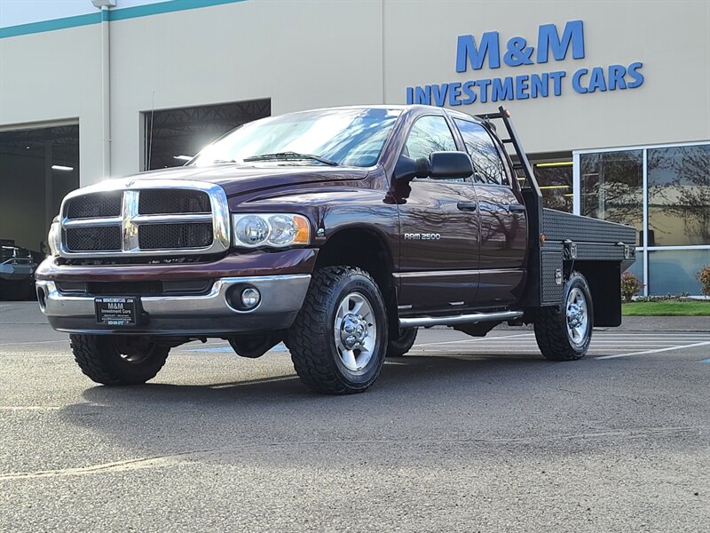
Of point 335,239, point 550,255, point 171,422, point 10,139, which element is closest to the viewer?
point 171,422

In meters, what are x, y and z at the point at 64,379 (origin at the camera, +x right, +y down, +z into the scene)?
(-2.22, 0.86, 7.86)

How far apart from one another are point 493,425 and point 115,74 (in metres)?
23.9

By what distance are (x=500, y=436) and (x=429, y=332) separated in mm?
10082

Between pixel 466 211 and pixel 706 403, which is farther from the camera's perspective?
pixel 466 211

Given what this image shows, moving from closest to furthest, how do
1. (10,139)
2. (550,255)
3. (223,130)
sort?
1. (550,255)
2. (223,130)
3. (10,139)

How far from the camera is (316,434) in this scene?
16.9 feet

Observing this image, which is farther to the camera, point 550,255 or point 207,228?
point 550,255

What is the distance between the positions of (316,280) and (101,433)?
5.82ft

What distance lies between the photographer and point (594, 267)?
10.6 metres

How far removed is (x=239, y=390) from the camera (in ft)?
23.6

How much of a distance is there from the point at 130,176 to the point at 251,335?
1.35m

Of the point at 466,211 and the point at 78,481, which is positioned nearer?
the point at 78,481

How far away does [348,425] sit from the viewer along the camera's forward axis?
17.9 feet

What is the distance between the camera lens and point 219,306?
239 inches

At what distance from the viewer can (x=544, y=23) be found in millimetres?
21469

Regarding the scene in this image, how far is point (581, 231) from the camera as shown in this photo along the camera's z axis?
9.63 meters

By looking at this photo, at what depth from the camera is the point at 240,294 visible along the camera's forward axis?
6.10 metres

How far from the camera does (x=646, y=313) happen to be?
1755 cm

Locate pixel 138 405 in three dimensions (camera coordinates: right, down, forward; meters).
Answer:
(-1.32, 0.85, 6.30)

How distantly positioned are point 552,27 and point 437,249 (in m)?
15.0

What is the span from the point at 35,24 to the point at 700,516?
91.9ft

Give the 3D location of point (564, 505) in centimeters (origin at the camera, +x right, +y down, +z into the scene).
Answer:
(77, 88, 378)
